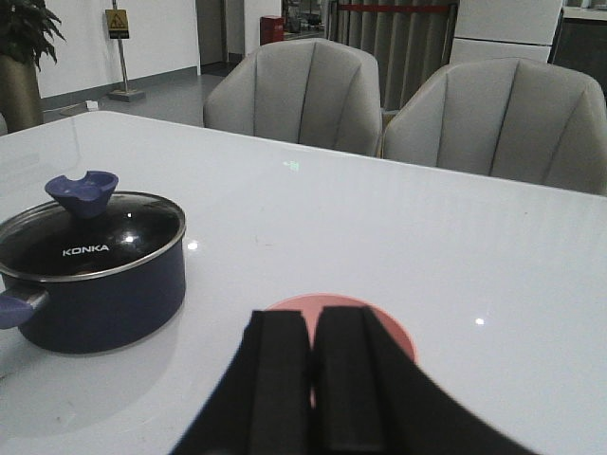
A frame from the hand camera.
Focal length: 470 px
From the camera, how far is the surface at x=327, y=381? 0.08 m
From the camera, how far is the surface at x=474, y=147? 1.11 m
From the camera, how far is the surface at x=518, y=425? 0.37 m
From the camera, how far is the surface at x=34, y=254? 0.39 m
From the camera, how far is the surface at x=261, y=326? 0.10 m
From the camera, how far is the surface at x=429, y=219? 0.69 m
